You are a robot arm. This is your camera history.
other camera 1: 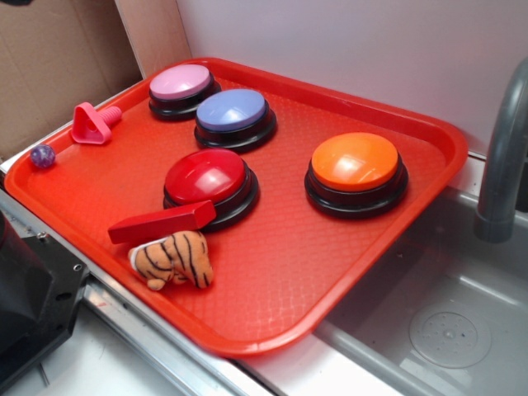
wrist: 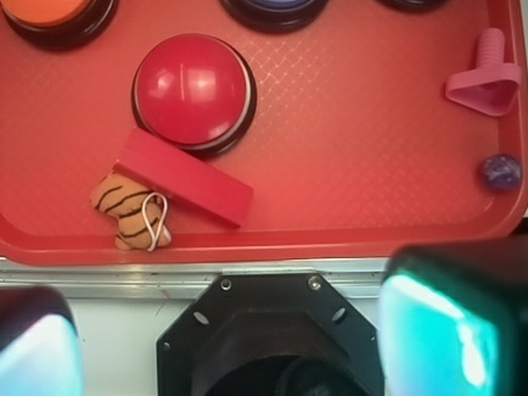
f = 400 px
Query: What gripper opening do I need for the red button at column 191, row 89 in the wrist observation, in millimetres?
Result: 81 mm
